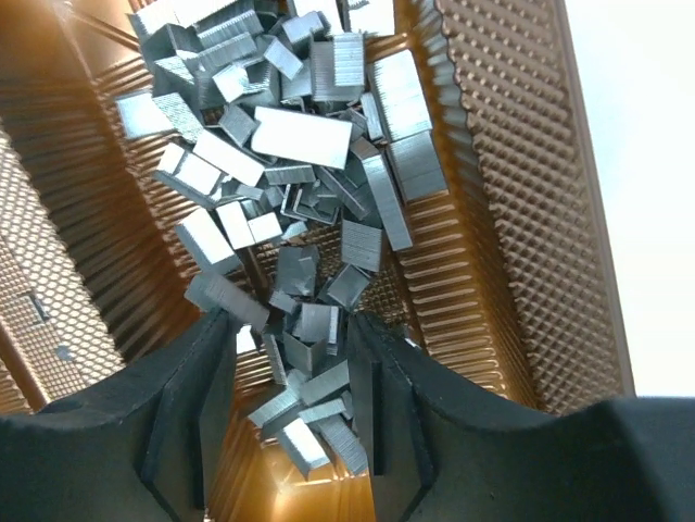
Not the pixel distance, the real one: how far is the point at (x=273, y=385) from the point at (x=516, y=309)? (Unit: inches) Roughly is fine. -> ~4 inches
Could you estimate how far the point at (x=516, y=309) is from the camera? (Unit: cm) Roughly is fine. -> ~11 centimeters
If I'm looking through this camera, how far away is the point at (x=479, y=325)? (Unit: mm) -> ~152 millimeters
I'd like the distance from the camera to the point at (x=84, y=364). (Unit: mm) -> ~117 millimeters
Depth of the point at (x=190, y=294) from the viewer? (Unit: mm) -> ~142 millimeters
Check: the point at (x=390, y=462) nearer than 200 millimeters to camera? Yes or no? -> Yes
